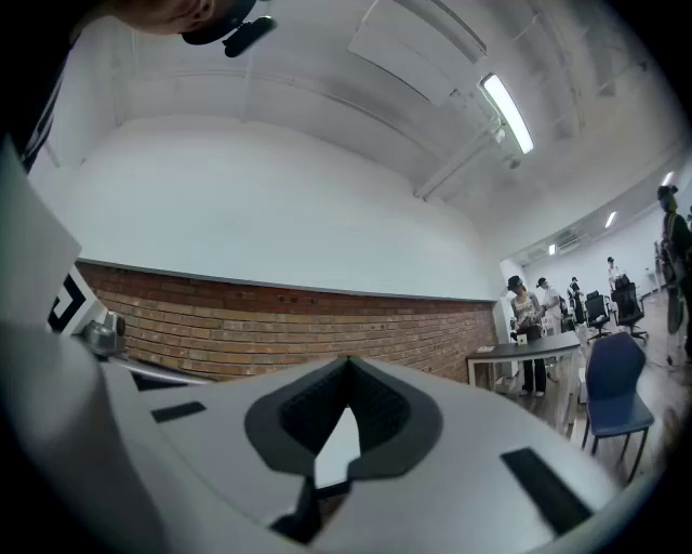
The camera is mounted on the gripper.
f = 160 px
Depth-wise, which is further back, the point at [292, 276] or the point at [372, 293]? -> the point at [372, 293]
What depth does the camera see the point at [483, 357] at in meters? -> roughly 1.43 metres
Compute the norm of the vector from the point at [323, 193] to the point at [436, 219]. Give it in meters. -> roughly 1.58 metres
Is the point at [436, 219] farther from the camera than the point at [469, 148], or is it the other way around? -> the point at [436, 219]
